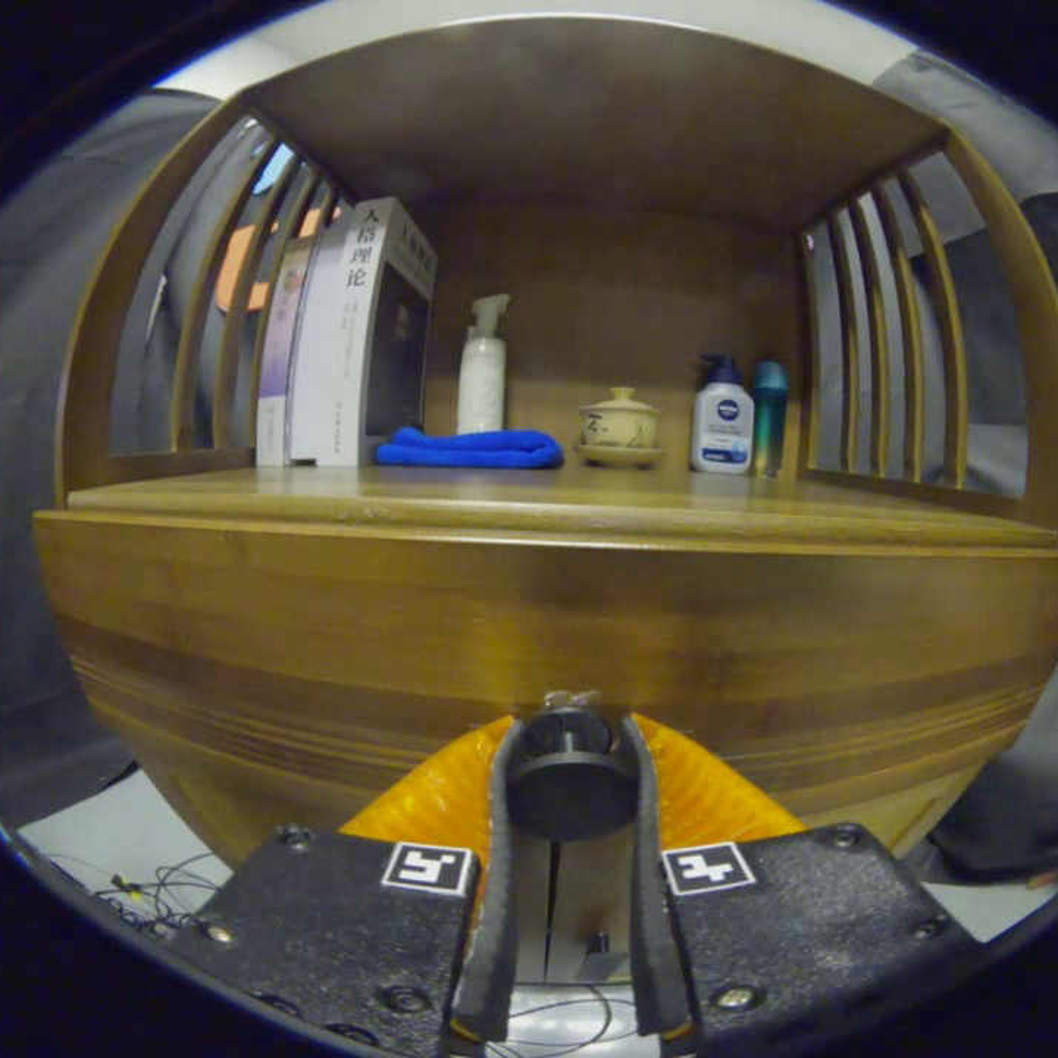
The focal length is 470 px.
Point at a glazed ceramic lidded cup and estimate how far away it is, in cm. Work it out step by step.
Position in the image: (620, 425)
Opposite edges: (580, 425), (657, 429)
Size in pixels = sqrt((657 - 580)^2 + (429 - 425)^2) = 77 px
Actual size ≈ 6.8 cm
Depth = focal length * actual size / size in pixels = 470 * 6.8 / 77 = 41.5 cm
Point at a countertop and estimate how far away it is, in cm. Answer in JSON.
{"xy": [569, 507], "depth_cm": 14.3}
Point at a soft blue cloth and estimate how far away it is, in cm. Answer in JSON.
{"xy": [469, 448], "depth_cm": 34.3}
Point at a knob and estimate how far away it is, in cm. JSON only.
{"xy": [569, 772], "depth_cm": 10.2}
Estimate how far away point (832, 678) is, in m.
0.14
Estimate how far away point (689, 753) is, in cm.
11.6
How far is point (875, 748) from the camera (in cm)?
15.3
